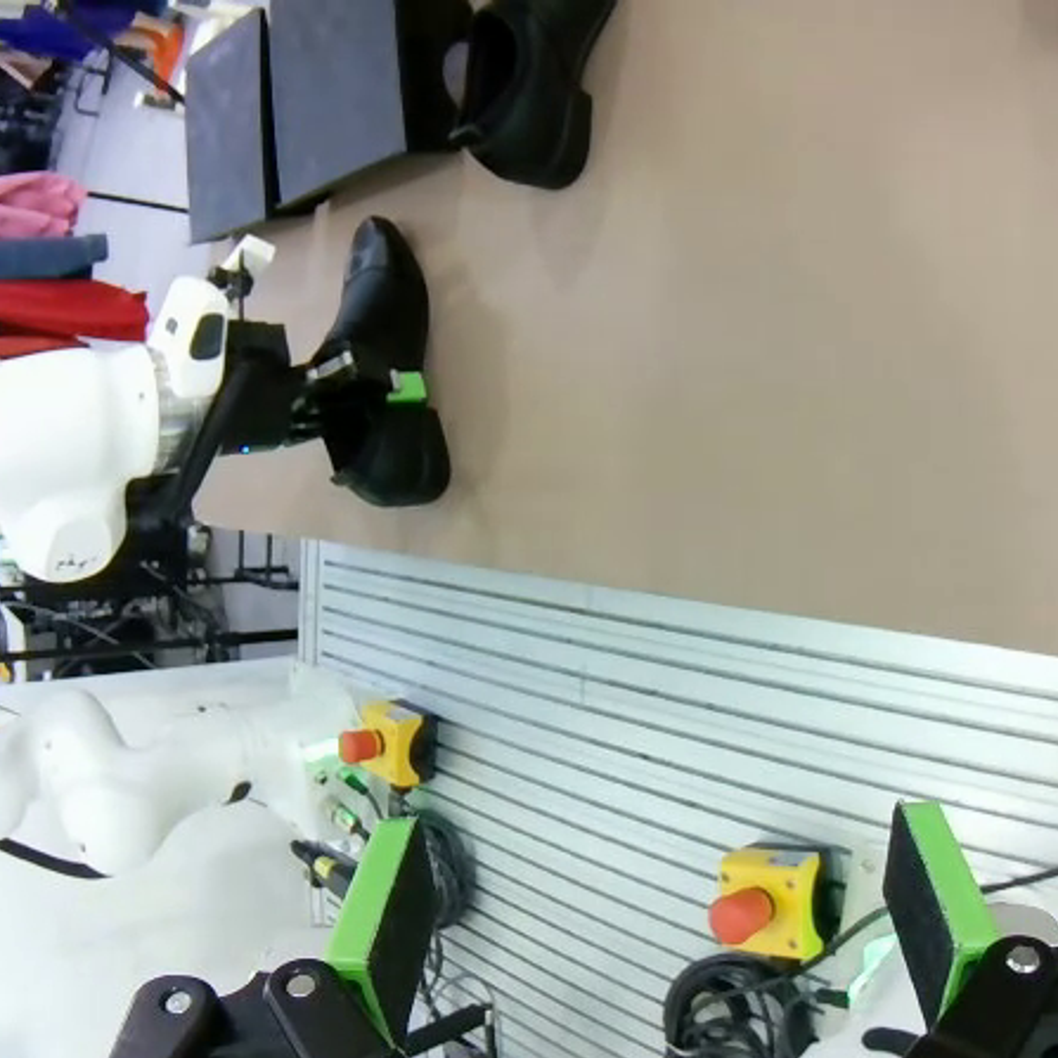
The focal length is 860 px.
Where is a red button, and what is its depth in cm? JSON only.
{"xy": [737, 912], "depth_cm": 59.3}
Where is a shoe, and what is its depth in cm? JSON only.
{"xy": [529, 107], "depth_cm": 53.0}
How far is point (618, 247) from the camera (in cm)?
57.4
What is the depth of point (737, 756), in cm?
70.0
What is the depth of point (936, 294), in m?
0.440
